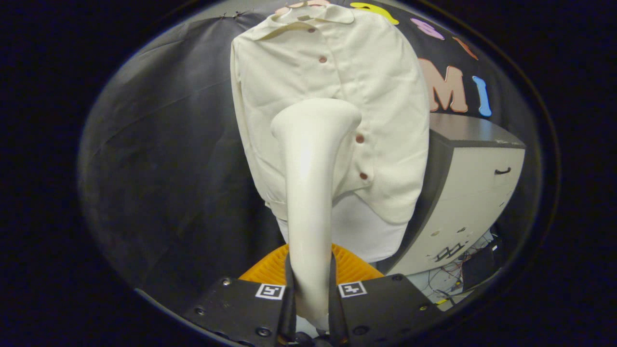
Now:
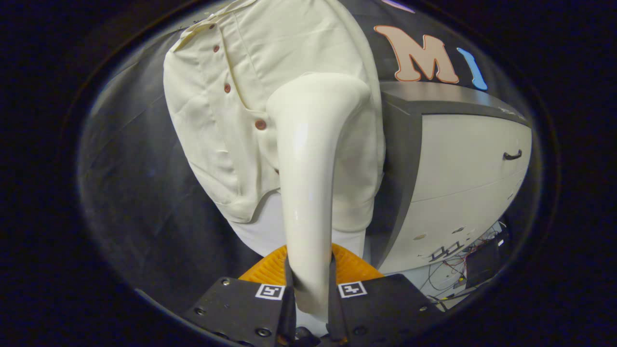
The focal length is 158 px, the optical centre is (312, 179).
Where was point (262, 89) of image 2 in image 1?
[366, 113]
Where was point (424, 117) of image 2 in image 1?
[454, 148]
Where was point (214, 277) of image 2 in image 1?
hidden
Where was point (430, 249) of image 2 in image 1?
[438, 248]
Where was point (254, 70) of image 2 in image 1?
[361, 95]
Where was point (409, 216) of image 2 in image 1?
[434, 212]
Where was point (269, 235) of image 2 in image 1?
hidden
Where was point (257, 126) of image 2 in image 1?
[356, 139]
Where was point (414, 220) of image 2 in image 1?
[436, 216]
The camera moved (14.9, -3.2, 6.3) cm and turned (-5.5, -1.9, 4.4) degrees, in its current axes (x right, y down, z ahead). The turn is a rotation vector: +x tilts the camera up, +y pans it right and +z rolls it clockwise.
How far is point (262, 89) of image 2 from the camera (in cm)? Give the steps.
Same point in image 1: (366, 113)
Lens distortion: too large to triangulate
Estimated depth ≈ 15.8 cm
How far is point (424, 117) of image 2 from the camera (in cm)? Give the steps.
Same point in image 1: (454, 148)
Lens distortion: too large to triangulate
Estimated depth ≈ 11.9 cm
